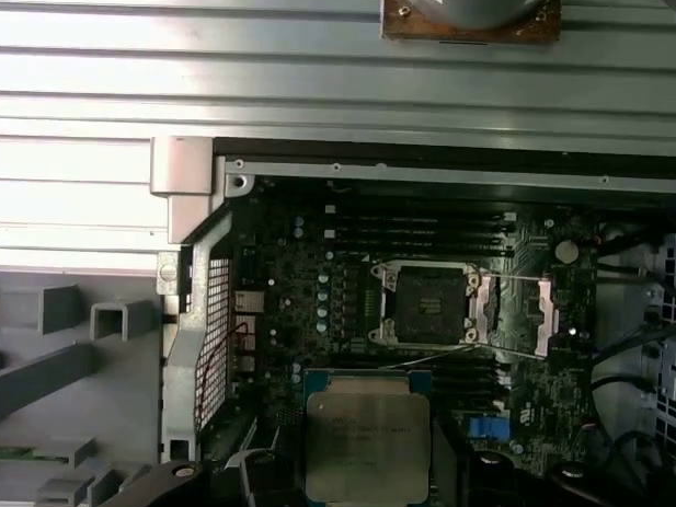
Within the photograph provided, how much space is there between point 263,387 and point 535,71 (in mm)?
371

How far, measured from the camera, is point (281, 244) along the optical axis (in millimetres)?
370

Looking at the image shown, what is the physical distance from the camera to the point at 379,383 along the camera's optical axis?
0.510 ft

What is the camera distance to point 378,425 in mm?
148

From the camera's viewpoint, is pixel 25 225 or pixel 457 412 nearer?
pixel 457 412

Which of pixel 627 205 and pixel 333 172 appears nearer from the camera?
pixel 333 172

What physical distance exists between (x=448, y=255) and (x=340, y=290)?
0.317ft

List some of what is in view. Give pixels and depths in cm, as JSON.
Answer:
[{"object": "green motherboard", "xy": [322, 306], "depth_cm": 37.1}, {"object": "cpu", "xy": [367, 437], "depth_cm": 14.8}]

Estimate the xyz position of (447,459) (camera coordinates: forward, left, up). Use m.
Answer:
(0.124, -0.032, -0.060)

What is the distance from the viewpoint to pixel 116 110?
15.58 inches

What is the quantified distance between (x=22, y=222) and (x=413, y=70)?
384 millimetres

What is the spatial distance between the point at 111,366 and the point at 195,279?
0.216m

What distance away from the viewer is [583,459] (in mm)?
372

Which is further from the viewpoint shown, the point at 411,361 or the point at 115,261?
the point at 115,261

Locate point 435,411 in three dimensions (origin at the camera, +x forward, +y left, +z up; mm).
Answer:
(146, -33, -53)

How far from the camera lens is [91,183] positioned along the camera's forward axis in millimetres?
396

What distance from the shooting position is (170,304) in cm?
39.6

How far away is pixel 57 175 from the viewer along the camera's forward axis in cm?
39.7
